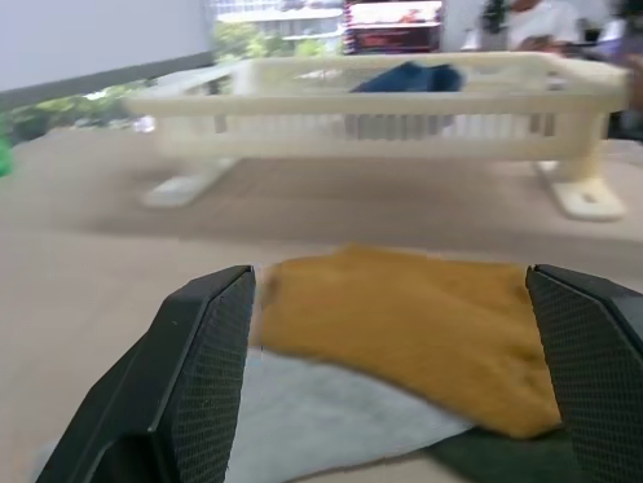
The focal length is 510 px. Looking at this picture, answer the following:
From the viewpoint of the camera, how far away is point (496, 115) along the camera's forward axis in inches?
12.79

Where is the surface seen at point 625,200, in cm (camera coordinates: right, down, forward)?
(25.2, -3.4, 40.8)

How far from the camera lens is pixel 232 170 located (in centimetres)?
53.4

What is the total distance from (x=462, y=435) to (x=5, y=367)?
22.4 cm

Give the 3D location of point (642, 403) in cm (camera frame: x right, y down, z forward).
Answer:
(4.2, 2.1, 6.4)

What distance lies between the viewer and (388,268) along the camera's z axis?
0.308 meters

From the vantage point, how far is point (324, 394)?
0.697ft

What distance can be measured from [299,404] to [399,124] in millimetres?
205

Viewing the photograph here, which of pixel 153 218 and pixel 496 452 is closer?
pixel 496 452

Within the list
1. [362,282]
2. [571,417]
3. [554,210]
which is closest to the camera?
[571,417]

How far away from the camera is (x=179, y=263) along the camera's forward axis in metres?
0.358

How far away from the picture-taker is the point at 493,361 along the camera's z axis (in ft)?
0.680

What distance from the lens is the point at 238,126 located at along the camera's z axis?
360 millimetres

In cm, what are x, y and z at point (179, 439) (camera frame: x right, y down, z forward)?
(-1.7, 2.4, 6.3)

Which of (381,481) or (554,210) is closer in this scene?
(381,481)

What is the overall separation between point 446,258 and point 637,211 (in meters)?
0.173

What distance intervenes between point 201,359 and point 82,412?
0.051 ft

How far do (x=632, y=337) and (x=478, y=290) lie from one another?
0.691 ft

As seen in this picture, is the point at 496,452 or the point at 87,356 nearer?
the point at 496,452

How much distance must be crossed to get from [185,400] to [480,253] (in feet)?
1.004

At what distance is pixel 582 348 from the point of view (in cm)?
7.9

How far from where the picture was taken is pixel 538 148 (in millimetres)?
338

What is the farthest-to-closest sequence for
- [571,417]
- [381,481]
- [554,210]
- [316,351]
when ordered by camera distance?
[554,210] → [316,351] → [381,481] → [571,417]
